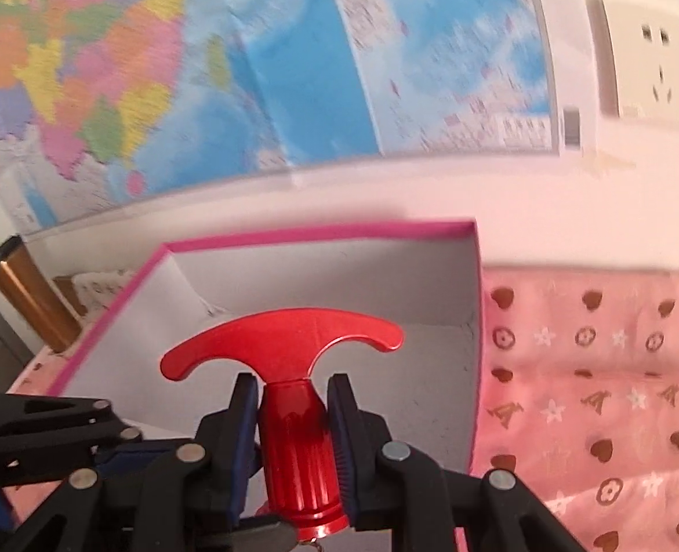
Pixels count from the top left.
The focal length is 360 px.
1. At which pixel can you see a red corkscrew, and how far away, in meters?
[297, 424], 0.104 m
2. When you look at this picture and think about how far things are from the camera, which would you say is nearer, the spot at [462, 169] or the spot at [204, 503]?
The spot at [204, 503] is in front.
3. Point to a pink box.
[323, 233]
